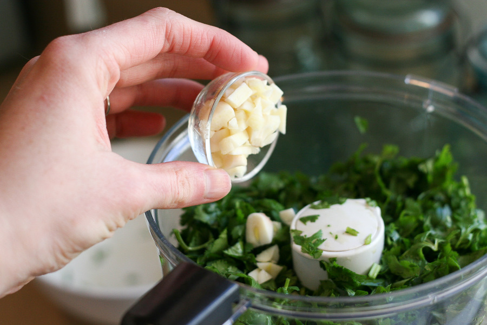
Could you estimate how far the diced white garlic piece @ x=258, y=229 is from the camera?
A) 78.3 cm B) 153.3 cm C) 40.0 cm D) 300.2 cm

C)

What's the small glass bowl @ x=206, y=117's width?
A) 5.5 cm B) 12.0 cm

A)

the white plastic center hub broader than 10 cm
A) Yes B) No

B)

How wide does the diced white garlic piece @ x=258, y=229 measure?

1.6 cm

